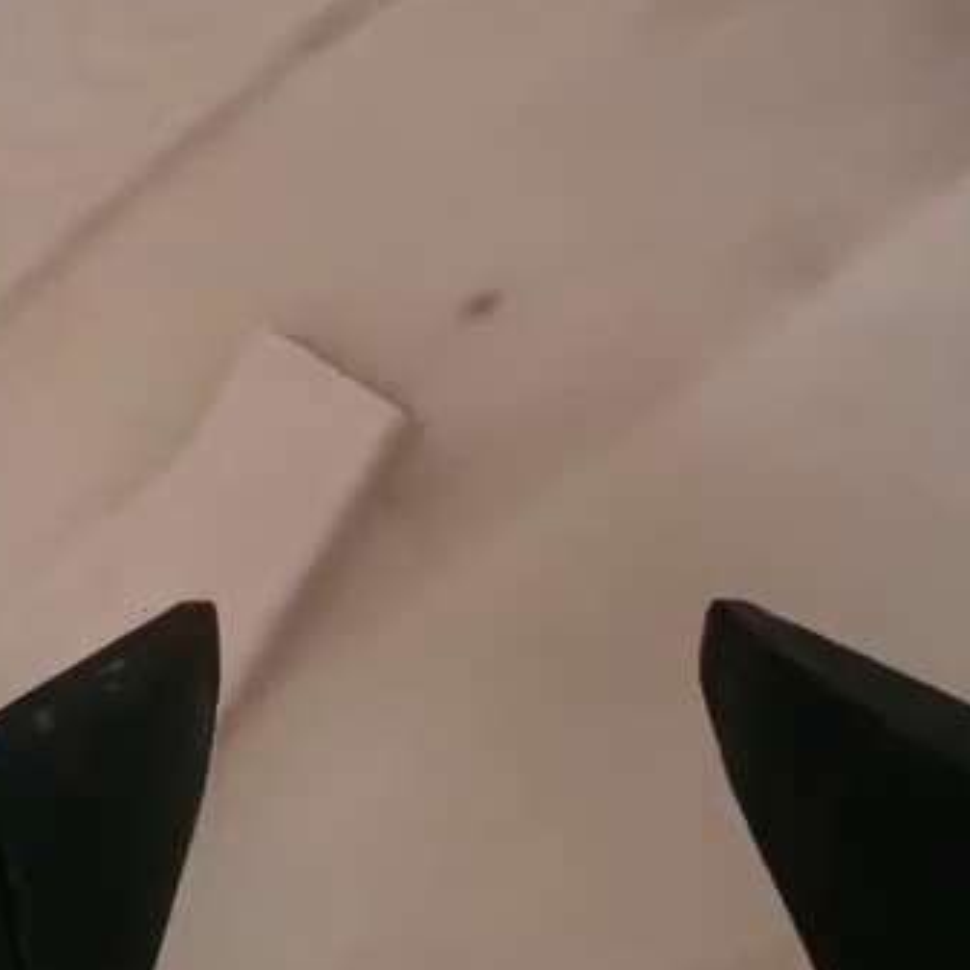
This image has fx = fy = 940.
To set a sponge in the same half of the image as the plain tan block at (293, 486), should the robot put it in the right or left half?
left

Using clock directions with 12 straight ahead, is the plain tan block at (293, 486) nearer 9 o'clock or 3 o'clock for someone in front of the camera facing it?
3 o'clock

